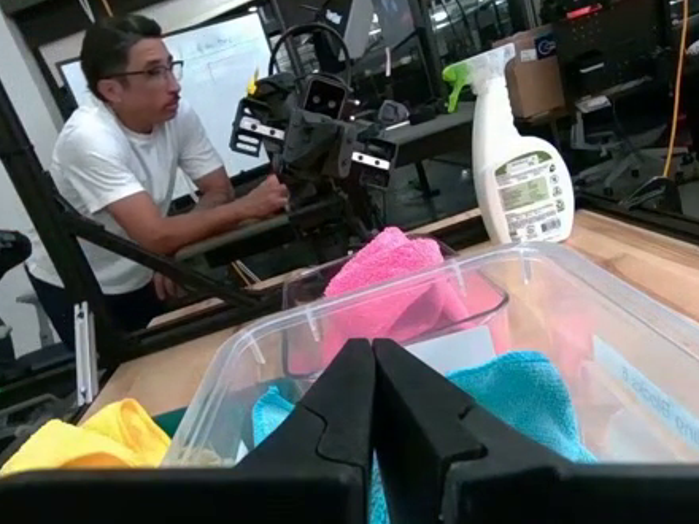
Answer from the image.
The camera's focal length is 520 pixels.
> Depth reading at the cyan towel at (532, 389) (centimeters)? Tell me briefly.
Looks like 21.7 cm.
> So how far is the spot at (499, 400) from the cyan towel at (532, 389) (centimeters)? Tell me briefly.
It's about 1.5 cm.
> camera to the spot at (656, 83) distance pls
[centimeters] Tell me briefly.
Close to 231.1 cm.
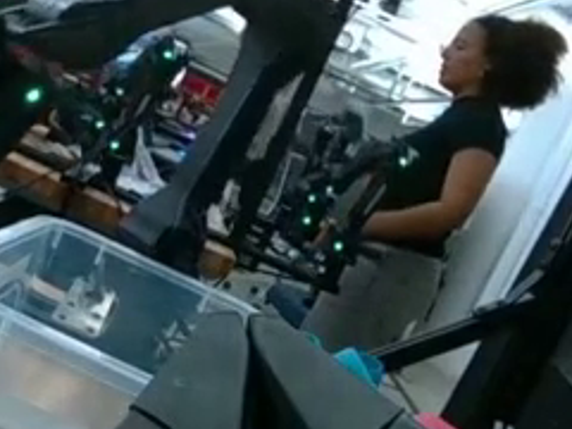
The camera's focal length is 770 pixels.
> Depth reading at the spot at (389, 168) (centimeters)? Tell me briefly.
Looks like 227.3 cm.
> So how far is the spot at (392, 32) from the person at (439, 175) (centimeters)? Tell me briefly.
It's about 320.2 cm.
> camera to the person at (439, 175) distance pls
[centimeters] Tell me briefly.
Close to 227.8 cm.
